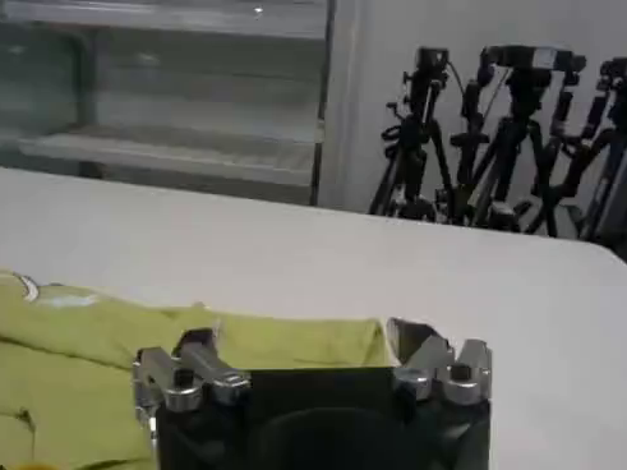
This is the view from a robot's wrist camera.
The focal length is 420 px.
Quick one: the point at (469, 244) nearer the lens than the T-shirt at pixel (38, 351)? No.
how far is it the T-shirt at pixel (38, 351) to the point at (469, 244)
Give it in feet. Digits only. 1.7
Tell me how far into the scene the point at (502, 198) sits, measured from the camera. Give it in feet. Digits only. 4.1
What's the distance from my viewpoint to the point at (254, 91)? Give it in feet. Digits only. 4.7
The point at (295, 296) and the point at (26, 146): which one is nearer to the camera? point at (295, 296)
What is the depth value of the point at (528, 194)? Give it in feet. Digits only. 4.3
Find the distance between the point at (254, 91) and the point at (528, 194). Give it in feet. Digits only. 3.1
